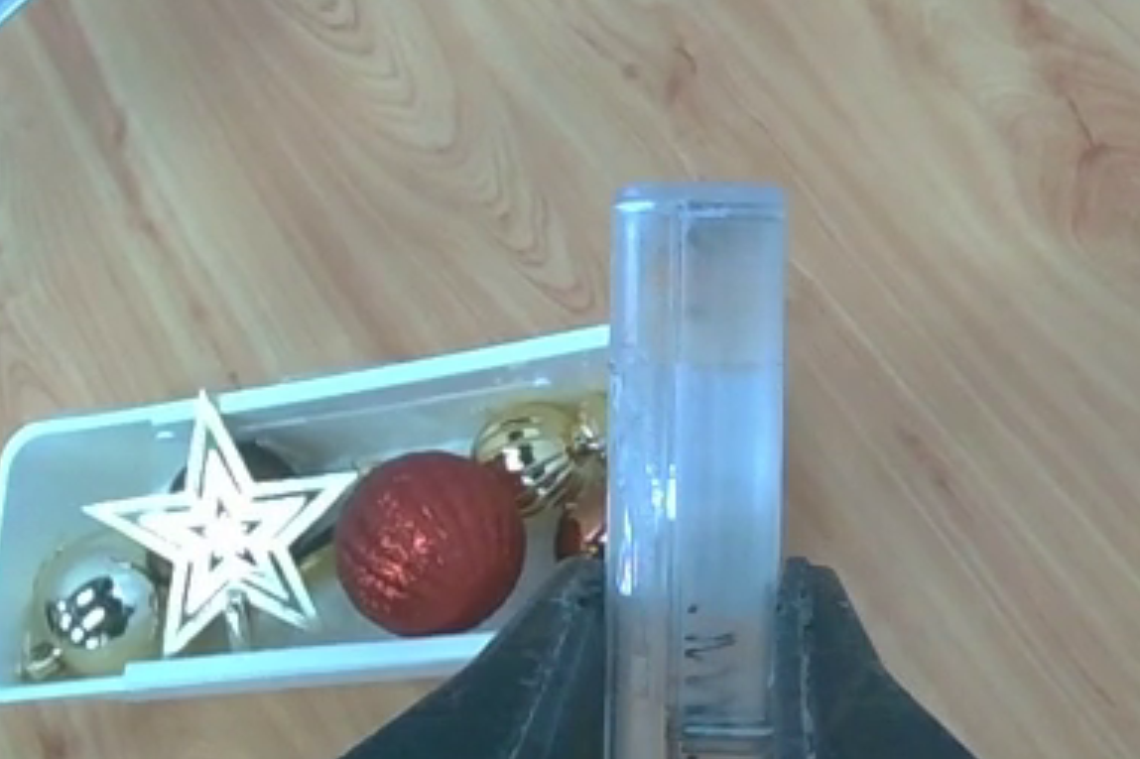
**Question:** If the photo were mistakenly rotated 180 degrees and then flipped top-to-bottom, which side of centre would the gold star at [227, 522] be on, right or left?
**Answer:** Right.

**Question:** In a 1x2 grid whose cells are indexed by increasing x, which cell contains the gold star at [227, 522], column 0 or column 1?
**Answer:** Column 0.

